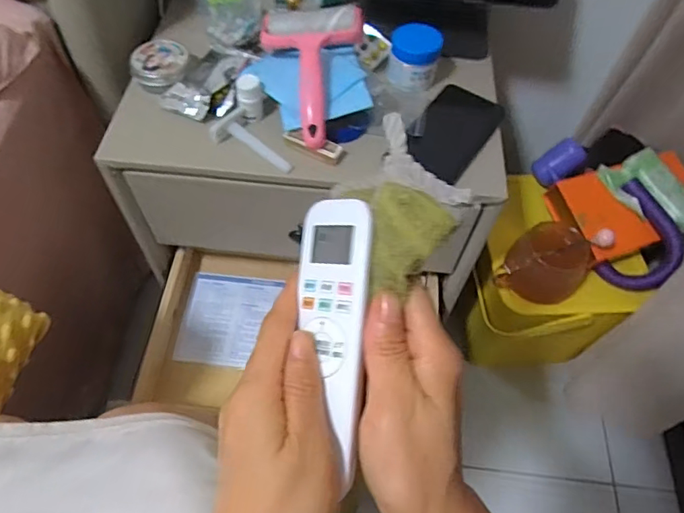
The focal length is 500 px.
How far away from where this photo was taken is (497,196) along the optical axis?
0.528 metres

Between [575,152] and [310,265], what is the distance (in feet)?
2.051

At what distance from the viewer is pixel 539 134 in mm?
906

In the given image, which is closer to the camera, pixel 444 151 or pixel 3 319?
pixel 3 319

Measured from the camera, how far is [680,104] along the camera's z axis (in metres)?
0.682

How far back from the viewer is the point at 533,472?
81.5 cm

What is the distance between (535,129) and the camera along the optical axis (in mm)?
907

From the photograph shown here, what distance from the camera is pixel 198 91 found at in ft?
1.831

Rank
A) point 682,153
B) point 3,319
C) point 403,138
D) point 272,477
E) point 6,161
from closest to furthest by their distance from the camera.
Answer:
1. point 272,477
2. point 403,138
3. point 3,319
4. point 6,161
5. point 682,153

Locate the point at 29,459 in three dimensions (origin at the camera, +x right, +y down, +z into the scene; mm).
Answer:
(-208, 135, 334)

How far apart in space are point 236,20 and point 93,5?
16.5cm

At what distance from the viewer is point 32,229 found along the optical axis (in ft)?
2.090

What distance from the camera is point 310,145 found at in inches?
20.84

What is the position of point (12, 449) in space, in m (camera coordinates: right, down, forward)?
(-0.218, 0.128, 0.333)

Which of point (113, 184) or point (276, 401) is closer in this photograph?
point (276, 401)

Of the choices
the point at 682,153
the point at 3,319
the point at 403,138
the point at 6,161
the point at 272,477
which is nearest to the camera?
the point at 272,477

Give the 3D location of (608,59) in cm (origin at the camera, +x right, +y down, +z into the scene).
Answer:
(42.3, -31.3, 79.9)

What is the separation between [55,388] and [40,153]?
338mm

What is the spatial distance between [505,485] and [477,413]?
118 mm

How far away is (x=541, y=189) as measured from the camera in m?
0.755

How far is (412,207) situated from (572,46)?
74.2 centimetres

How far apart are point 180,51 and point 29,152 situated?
0.214 metres

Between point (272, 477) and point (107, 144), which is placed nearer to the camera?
point (272, 477)
